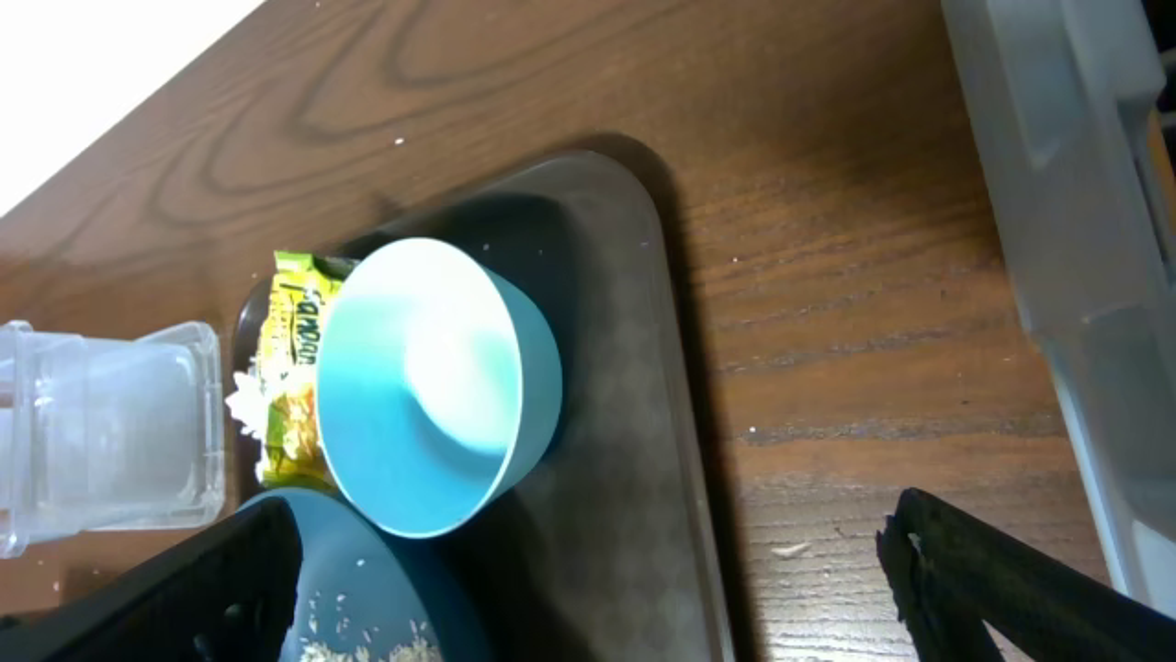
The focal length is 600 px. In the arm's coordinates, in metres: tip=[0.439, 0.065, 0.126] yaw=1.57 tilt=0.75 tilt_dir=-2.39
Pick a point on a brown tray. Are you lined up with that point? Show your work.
Brown tray: at (581, 561)
Spot straight below the gripper: (789, 460)
Gap right in the picture ≈ -0.085 m
Gap up in the picture ≈ -0.047 m
Picture right, in the arm's axes = (cos(yaw), sin(yaw)) = (cos(1.57), sin(1.57)) = (0.001, 1.000)
Picture up, in the arm's axes = (-sin(yaw), cos(yaw)) = (-1.000, 0.001)
Move = gap right × picture right + gap up × picture up = -0.085 × (0.001, 1.000) + (-0.047) × (-1.000, 0.001) = (0.047, -0.085) m
Goal = tip + move = (0.439, 0.065) + (0.047, -0.085) = (0.486, -0.020) m
Length of the move = √(0.047² + (-0.085)²) = 0.097 m
Lined up (within 0.02 m)? 0.097 ≥ 0.02, so no
